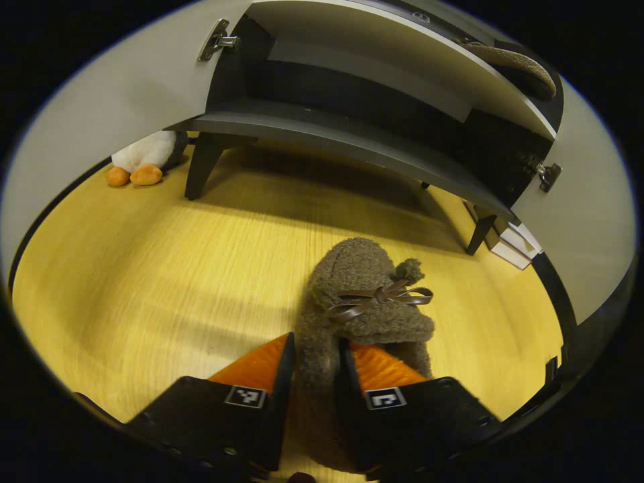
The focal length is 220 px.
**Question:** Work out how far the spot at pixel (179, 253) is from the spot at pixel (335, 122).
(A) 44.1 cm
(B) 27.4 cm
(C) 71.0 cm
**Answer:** B

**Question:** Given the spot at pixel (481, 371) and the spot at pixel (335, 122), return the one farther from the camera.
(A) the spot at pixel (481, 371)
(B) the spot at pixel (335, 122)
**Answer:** B

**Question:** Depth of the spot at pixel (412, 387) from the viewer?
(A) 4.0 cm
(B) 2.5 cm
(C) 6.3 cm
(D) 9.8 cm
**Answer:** C

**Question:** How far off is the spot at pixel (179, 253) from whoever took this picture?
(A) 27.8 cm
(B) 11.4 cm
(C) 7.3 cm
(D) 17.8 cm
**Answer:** D

